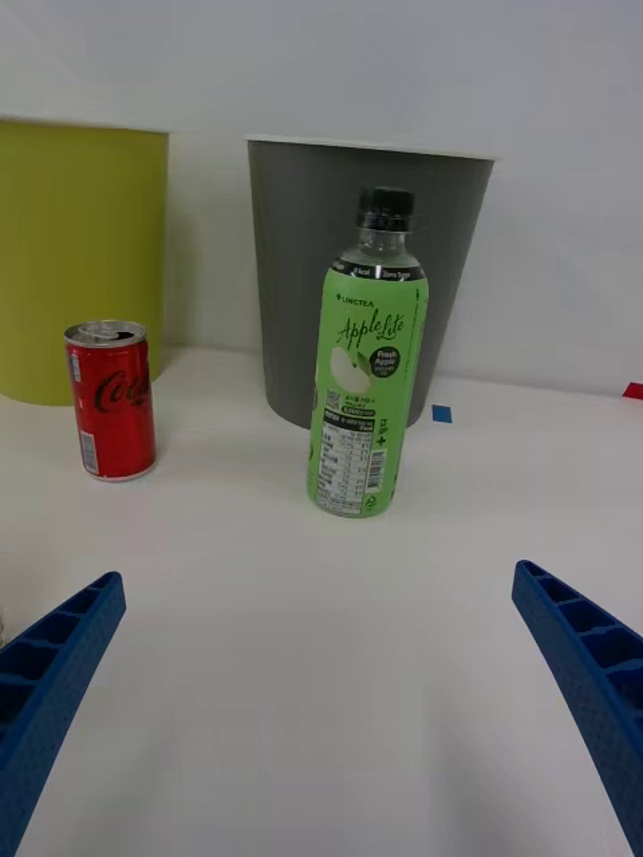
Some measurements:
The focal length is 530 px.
The length of the short red can at (x=109, y=401) is what? Round it.
11cm
quick check: the green plastic bottle at (x=363, y=384) or the light green bin at (x=74, y=255) closer to cam?
the green plastic bottle
For a two-finger grasp, how wide is the short red can at (x=109, y=401)? Round it.
5cm
what is distance of the gray bin at (x=296, y=268) to the camera
Round it.
40cm
From the camera, how far is the short red can at (x=109, y=401)? Round it.
35cm
